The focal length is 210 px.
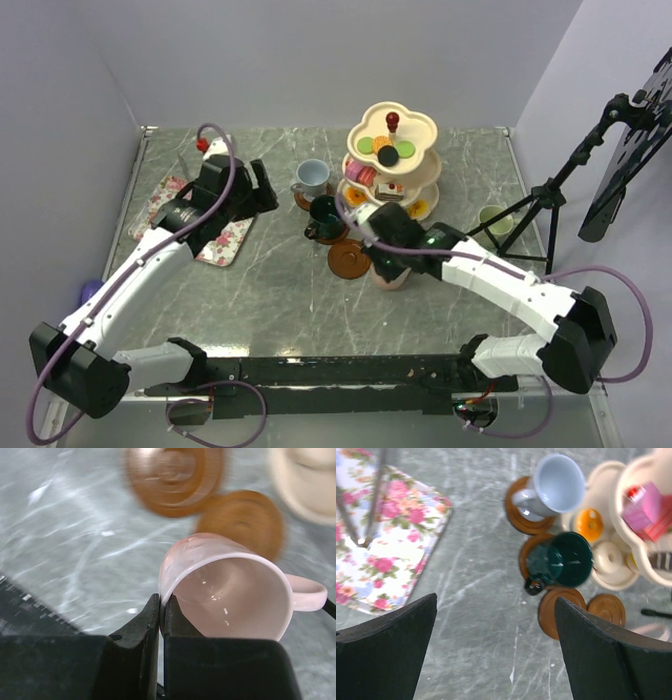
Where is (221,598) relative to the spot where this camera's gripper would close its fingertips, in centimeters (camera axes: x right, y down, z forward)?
(5.2, 0.6, 4.8)

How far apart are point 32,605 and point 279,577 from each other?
29.4cm

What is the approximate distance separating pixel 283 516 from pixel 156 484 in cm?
15.2

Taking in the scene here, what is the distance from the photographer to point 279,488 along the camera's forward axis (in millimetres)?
217

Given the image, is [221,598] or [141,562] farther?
[141,562]

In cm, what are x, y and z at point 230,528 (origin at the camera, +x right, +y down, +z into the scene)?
(6.8, -5.2, 23.7)

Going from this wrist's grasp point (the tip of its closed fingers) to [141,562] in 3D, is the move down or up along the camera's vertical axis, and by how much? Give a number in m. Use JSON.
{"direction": "up", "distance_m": 0.032}

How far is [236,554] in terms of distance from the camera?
11.5 cm

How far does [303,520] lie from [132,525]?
0.662 ft

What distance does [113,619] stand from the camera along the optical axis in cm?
28.3

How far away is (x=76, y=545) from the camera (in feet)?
0.813

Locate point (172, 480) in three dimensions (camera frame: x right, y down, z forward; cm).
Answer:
(0.0, -9.8, 22.0)

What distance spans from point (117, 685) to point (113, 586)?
0.234 meters

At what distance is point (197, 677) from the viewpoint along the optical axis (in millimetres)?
30

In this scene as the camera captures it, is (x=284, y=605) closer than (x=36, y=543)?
Yes

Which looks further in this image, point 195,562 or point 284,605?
point 284,605

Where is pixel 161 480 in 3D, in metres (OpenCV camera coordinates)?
(-0.011, -0.099, 0.220)

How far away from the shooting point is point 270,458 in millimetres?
209

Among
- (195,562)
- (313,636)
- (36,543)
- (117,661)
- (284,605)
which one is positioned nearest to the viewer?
(117,661)

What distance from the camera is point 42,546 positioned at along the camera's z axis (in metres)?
0.248

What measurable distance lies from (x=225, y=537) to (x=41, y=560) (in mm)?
224

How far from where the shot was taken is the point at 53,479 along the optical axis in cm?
22.3

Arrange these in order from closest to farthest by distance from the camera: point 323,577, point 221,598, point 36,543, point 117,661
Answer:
point 117,661 → point 221,598 → point 36,543 → point 323,577

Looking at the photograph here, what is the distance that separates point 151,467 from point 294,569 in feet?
0.701

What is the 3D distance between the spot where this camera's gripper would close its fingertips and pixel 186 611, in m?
0.048

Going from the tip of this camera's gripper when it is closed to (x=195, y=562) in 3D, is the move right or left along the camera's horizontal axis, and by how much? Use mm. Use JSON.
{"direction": "right", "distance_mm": 18}

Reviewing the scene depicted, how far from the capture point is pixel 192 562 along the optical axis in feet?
0.396
